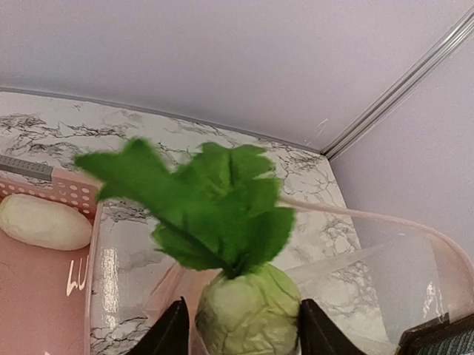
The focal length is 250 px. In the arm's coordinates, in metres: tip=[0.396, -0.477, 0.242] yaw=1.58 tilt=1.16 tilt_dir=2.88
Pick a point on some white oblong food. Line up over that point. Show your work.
White oblong food: pixel (35, 221)
Where the gripper would land: (244, 312)
Gap right in the picture ≈ -0.152 m
Gap up in the picture ≈ 0.077 m
Picture right, in the arm's axes = (cos(yaw), sin(yaw)) = (cos(1.58), sin(1.58)) = (-0.009, 1.000)
Picture up, in the arm's axes = (-sin(yaw), cos(yaw)) = (-1.000, -0.009)
Move = gap right × picture right + gap up × picture up = -0.152 × (-0.009, 1.000) + 0.077 × (-1.000, -0.009) = (-0.076, -0.153) m
Target = tip + move = (0.396, -0.477) + (-0.076, -0.153) = (0.320, -0.630) m
Length of the move = √((-0.076)² + (-0.153)²) = 0.171 m
Lined up already (within 0.02 m)? 0.171 ≥ 0.02, so no
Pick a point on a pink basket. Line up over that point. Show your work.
Pink basket: pixel (47, 282)
Where the gripper would land: (244, 312)
Gap right in the picture ≈ -0.131 m
Gap up in the picture ≈ 0.024 m
Picture right, in the arm's axes = (cos(yaw), sin(yaw)) = (cos(1.58), sin(1.58)) = (-0.009, 1.000)
Picture up, in the arm's axes = (-sin(yaw), cos(yaw)) = (-1.000, -0.009)
Move = gap right × picture right + gap up × picture up = -0.131 × (-0.009, 1.000) + 0.024 × (-1.000, -0.009) = (-0.023, -0.131) m
Target = tip + move = (0.396, -0.477) + (-0.023, -0.131) = (0.373, -0.608) m
Length of the move = √((-0.023)² + (-0.131)²) = 0.133 m
Lined up already (within 0.02 m)? 0.133 ≥ 0.02, so no
